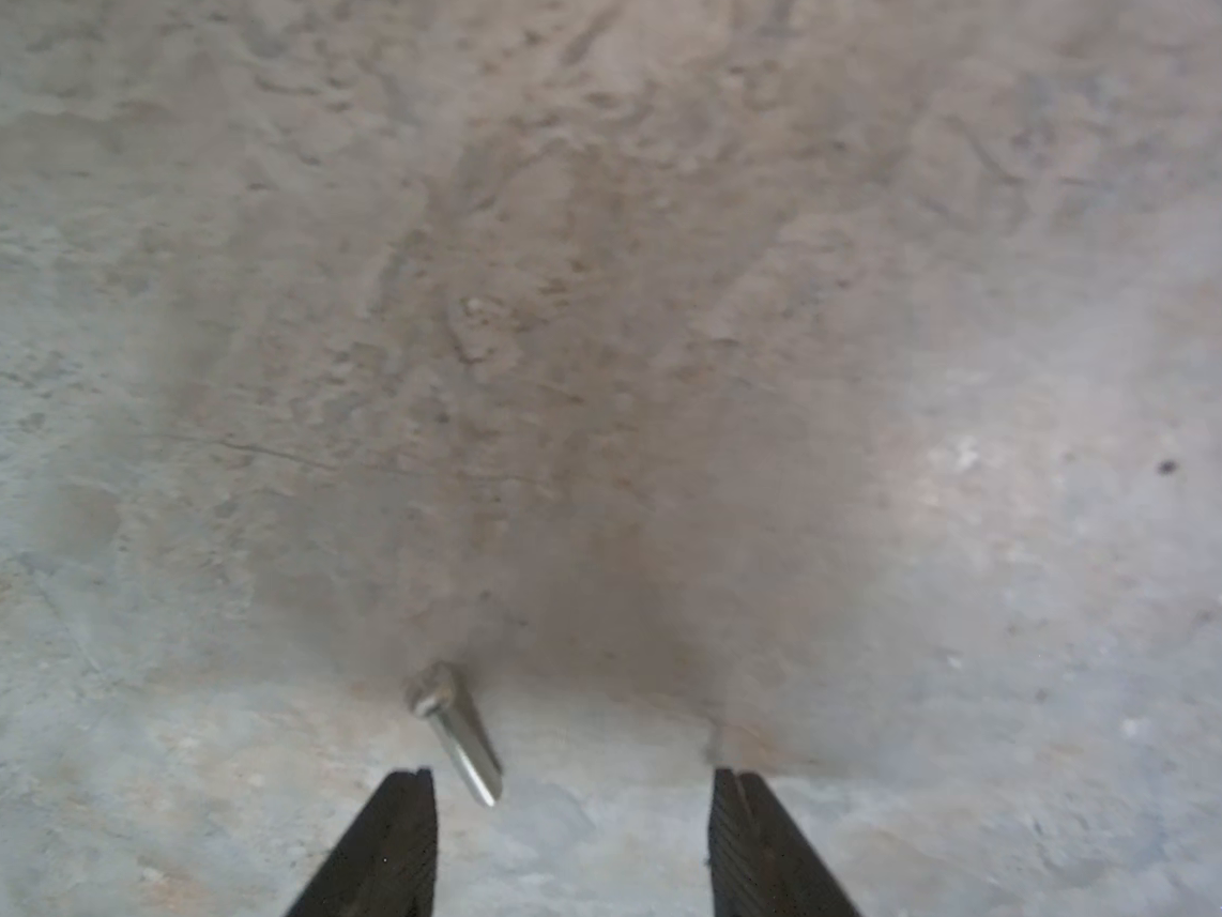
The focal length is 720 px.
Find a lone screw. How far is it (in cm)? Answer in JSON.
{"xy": [462, 734], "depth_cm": 10.7}
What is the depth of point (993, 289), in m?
0.072
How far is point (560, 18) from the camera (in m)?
0.071
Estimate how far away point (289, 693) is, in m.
0.110
